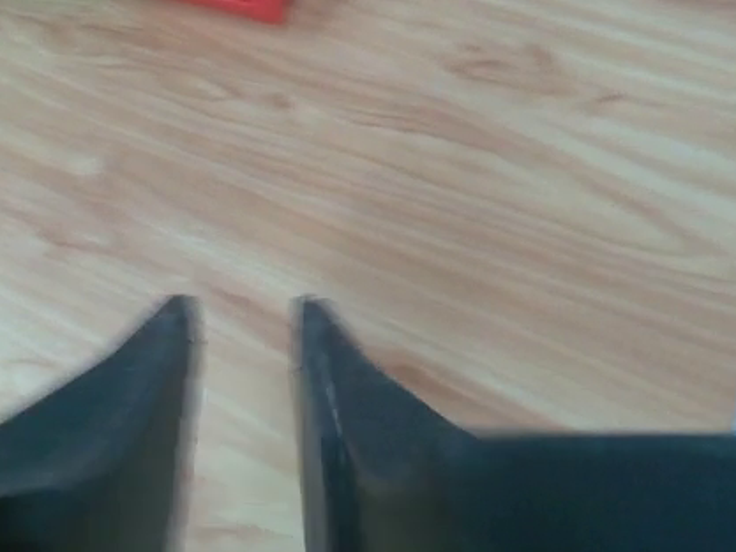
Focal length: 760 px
From where this photo was taken, how far away is the point at (364, 217) (cm)? Round it. Number only.
40

I'd like the distance from the camera to the point at (53, 36). (in cm) Round it. Number only.
43

I'd like the distance from the camera to the point at (219, 404). (in cm) Round it. Number only.
38

Looking at this photo, what's the depth of the point at (604, 131) (cm)? Round it. Number only.
40

Camera-to-point at (195, 247) range (cm)? Round it. Number only.
40

Checking: how far is the point at (219, 404) from the point at (53, 36) (cm)? Round it. Number only.
24

what is distance of the point at (292, 76) to the camera
(in cm) Round it. Number only.
42

